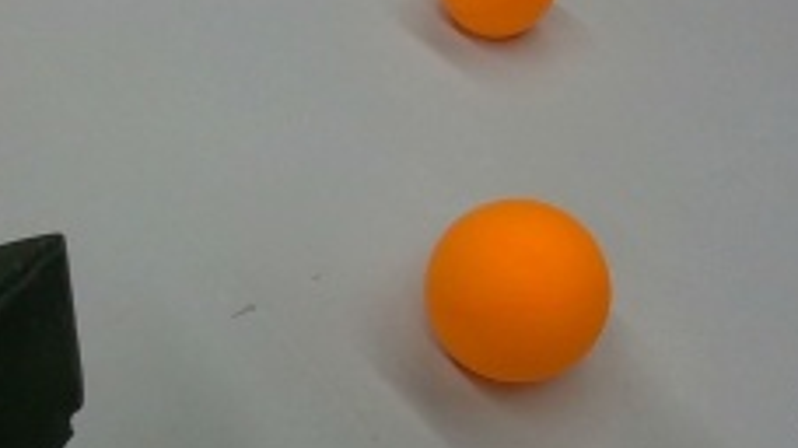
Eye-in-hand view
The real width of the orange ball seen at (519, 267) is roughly 4 cm.
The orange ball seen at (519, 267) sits 15 cm from the camera.
